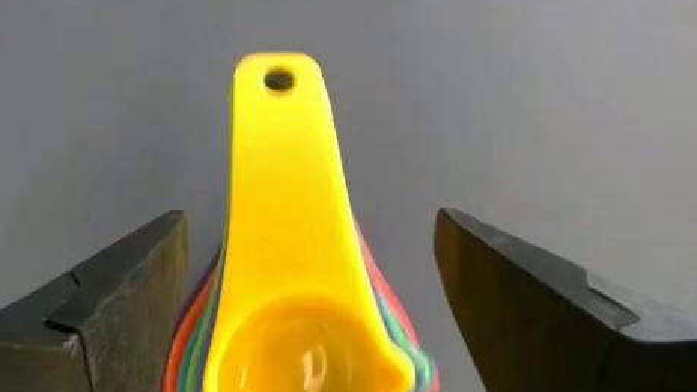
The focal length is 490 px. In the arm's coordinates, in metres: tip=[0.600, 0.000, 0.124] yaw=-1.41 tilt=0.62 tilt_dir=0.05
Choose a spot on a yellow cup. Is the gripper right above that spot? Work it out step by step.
Yellow cup: pixel (288, 260)
Spot straight below the gripper: (324, 239)
Error right in the picture ≈ -0.010 m
Error up in the picture ≈ -0.005 m
Picture right, in the arm's axes = (cos(yaw), sin(yaw)) = (cos(-1.41), sin(-1.41)) = (0.160, -0.987)
Picture up, in the arm's axes = (-sin(yaw), cos(yaw)) = (0.987, 0.160)
Move = error right × picture right + error up × picture up = -0.010 × (0.160, -0.987) + (-0.005) × (0.987, 0.160) = (-0.007, 0.009) m
New position = tip + move = (0.600, 0.000) + (-0.007, 0.009) = (0.593, 0.009) m
Distance to move = √((-0.007)² + 0.009²) = 0.011 m
Lined up (within 0.02 m)? 0.011 < 0.02, so yes
